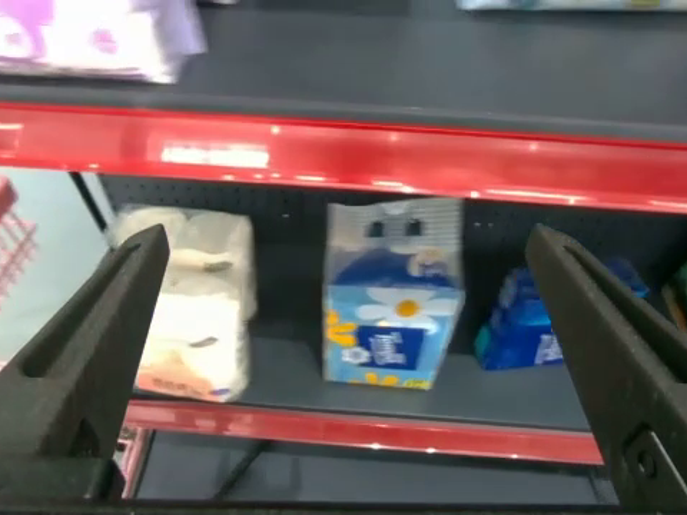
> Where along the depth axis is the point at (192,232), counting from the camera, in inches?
Around 22.2 inches.
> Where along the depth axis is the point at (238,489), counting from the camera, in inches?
Around 35.3 inches.
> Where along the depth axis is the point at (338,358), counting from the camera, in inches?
Around 22.2 inches.
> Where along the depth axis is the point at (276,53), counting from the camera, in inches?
Around 13.0 inches.
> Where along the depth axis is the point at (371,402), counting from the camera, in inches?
Around 23.5 inches.
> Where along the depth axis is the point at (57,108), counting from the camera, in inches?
Around 11.1 inches.
